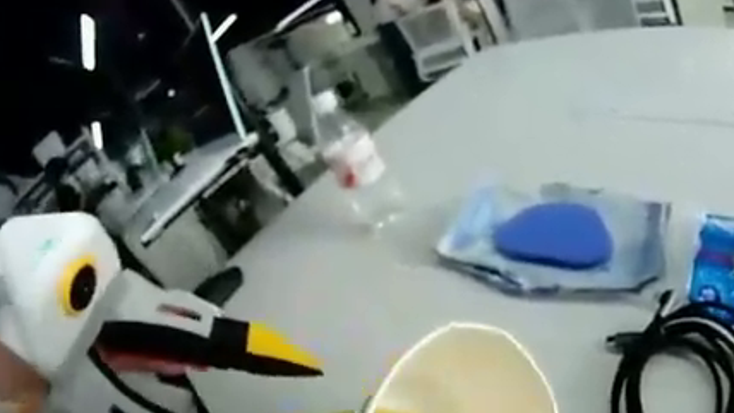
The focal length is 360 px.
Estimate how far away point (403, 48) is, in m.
2.81
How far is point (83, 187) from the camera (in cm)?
303.0
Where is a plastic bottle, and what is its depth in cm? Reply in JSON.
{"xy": [347, 148], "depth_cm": 38.8}
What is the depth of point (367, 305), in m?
0.35
